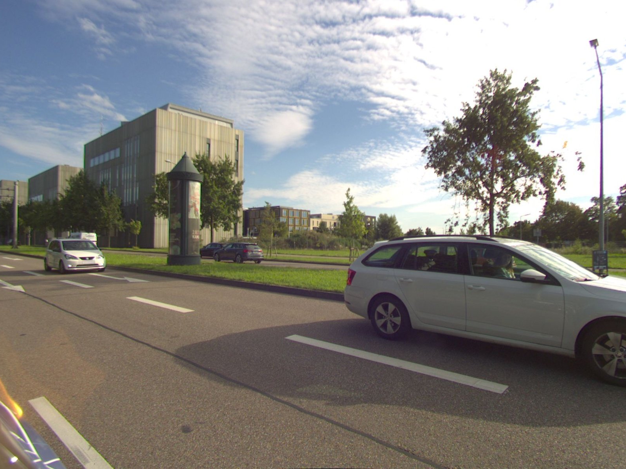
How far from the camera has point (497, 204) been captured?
924 inches

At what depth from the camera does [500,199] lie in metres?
23.3

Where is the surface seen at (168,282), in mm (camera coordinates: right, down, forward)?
(-4973, 1619, 13675)

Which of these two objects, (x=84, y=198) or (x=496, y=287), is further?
(x=84, y=198)

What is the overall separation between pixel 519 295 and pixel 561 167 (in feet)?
61.3

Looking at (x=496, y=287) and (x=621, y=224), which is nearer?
(x=496, y=287)

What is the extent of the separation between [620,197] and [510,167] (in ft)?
251

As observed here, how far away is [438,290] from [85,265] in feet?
55.7

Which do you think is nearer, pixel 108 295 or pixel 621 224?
pixel 108 295

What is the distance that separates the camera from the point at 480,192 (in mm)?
22288

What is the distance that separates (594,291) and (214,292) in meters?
9.16

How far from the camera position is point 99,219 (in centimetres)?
6329

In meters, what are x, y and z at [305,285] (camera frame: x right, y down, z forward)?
(-0.20, 1.34, 10.52)

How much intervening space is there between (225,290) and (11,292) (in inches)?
248

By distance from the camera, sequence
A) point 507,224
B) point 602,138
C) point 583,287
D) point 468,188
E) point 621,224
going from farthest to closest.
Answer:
point 621,224, point 507,224, point 468,188, point 602,138, point 583,287

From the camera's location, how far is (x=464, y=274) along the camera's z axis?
16.3 feet

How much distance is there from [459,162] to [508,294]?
21.4 meters

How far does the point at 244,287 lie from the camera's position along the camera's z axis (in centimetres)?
1159

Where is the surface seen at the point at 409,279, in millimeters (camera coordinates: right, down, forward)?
(1313, 592, 5244)

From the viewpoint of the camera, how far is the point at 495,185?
21.0m

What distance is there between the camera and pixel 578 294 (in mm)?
3936

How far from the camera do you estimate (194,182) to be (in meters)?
18.8

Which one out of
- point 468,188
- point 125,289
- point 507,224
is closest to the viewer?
point 125,289
